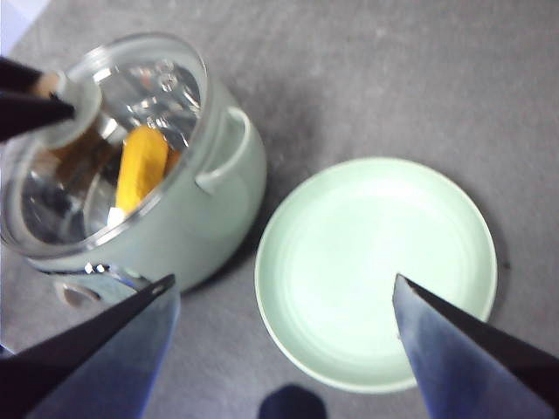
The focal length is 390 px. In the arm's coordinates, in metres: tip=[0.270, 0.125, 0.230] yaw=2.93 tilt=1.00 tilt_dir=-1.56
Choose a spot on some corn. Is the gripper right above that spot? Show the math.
Corn: at (144, 167)
Spot straight below the gripper: (370, 388)
Offset right in the image ~ -0.191 m
Offset up in the image ~ 0.200 m
Image right, in the arm's axes = (cos(yaw), sin(yaw)) = (cos(2.93), sin(2.93)) = (-0.978, 0.210)
Image up, in the arm's axes = (-sin(yaw), cos(yaw)) = (-0.210, -0.978)
Move = offset right * image right + offset up * image up = -0.191 * (-0.978, 0.210) + 0.200 * (-0.210, -0.978) = (0.145, -0.236) m
Target = tip + move = (0.270, 0.125) + (0.145, -0.236) = (0.415, -0.111) m
Distance to move = sqrt(0.145**2 + (-0.236)**2) = 0.277 m
Lined up (within 0.02 m)? 0.277 >= 0.02, so no
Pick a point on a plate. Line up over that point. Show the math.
Plate: at (376, 271)
Spot straight below the gripper: (370, 388)
Offset right in the image ~ 0.014 m
Offset up in the image ~ 0.095 m
Image right, in the arm's axes = (cos(yaw), sin(yaw)) = (cos(2.93), sin(2.93)) = (-0.978, 0.210)
Image up, in the arm's axes = (-sin(yaw), cos(yaw)) = (-0.210, -0.978)
Move = offset right * image right + offset up * image up = 0.014 * (-0.978, 0.210) + 0.095 * (-0.210, -0.978) = (-0.034, -0.090) m
Target = tip + move = (0.270, 0.125) + (-0.034, -0.090) = (0.236, 0.035) m
Distance to move = sqrt((-0.034)**2 + (-0.090)**2) = 0.096 m
Lined up before moving (within 0.02 m)? 0.096 >= 0.02, so no
